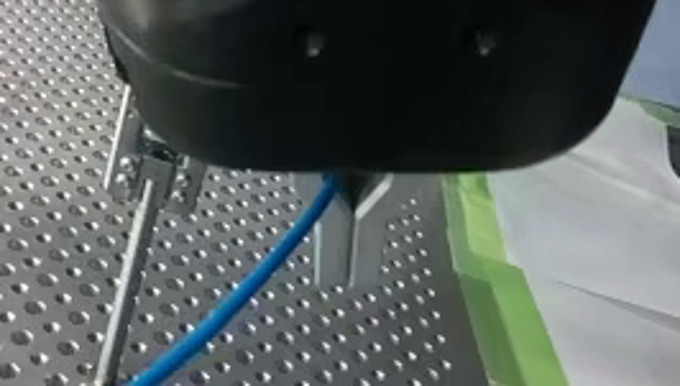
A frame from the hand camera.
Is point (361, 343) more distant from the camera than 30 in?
no
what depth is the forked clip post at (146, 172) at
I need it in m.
0.263 m
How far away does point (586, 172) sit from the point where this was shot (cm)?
74.5 cm
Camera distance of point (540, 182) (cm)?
67.3 cm
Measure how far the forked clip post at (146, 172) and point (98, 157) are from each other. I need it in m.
0.224 m
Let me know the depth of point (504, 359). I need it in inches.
17.3 in
